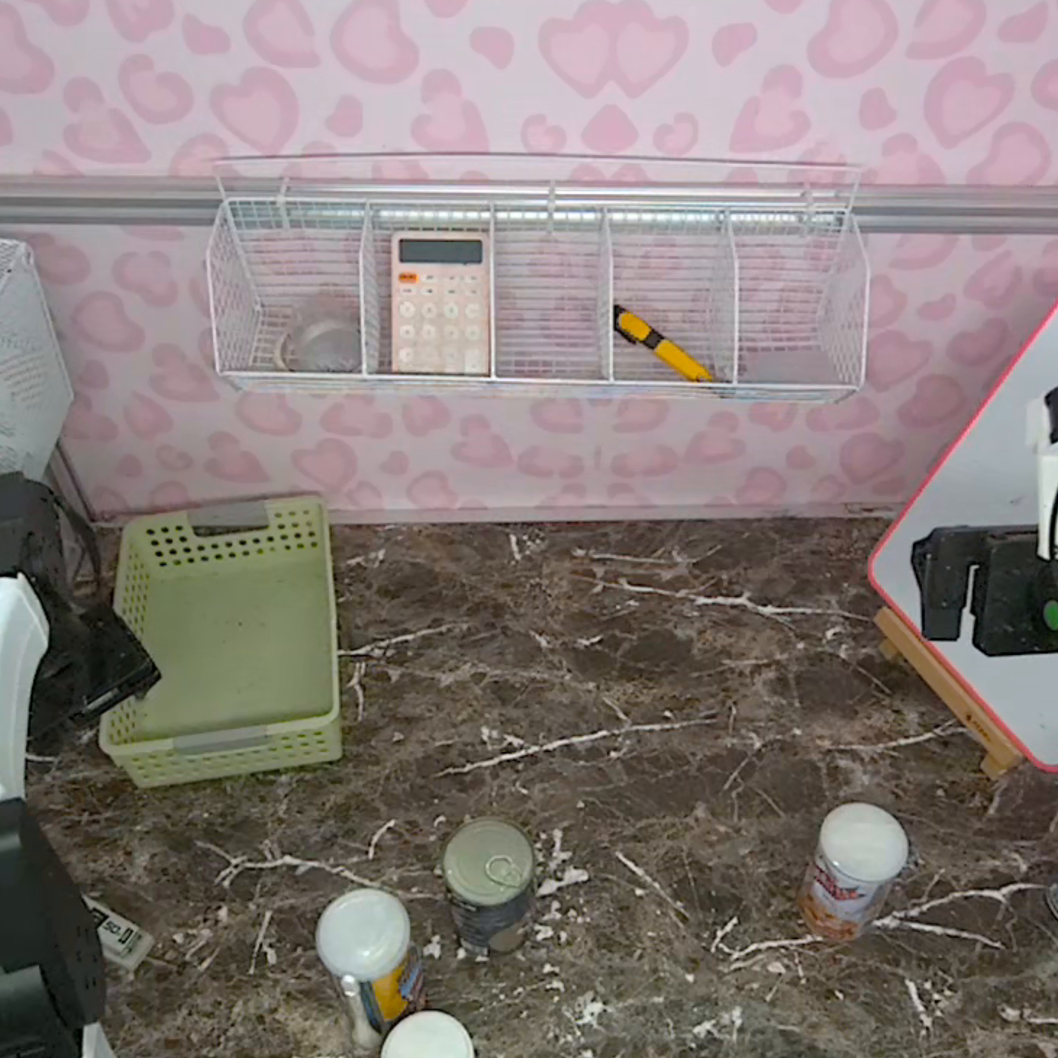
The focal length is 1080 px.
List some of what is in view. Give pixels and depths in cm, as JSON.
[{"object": "short orange can white lid", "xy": [428, 1055], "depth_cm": 78.7}]
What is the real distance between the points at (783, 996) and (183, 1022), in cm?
48.7
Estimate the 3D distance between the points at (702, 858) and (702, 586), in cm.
32.4
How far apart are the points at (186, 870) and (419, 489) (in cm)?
50.0
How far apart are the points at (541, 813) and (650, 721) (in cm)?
15.0
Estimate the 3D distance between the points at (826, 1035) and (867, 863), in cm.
14.9
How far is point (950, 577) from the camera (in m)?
0.60
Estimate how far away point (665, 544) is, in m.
1.21
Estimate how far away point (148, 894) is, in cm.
94.8
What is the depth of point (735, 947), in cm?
91.1
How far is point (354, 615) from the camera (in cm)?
114.8
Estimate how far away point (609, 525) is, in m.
1.24
